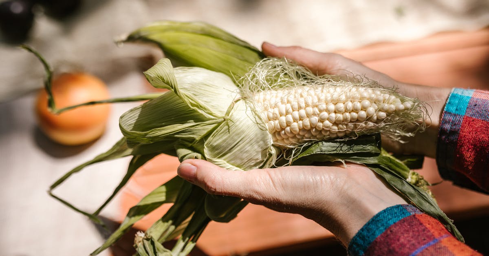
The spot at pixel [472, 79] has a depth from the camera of fifty centimetres.
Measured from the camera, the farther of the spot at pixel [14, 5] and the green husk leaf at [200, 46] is the spot at pixel [14, 5].
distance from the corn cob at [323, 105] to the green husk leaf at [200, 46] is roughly eleven centimetres
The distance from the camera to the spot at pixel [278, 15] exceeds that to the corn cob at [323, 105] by twenty-three centimetres.
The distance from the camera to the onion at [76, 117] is forty-four centimetres.
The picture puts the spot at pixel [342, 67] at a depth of thirty-eight centimetres.
